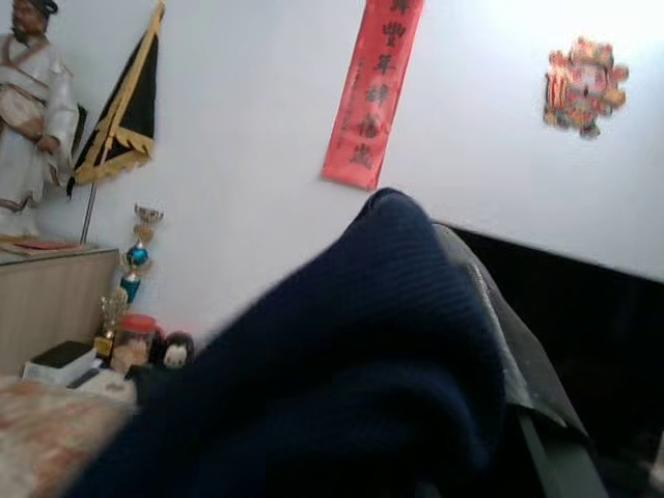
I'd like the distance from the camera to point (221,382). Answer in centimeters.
7.4 cm
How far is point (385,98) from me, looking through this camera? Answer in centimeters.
137.4 cm
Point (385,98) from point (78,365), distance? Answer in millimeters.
1226 mm
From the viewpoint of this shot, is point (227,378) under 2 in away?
no
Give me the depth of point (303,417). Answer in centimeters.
6.8 cm
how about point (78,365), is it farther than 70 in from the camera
no
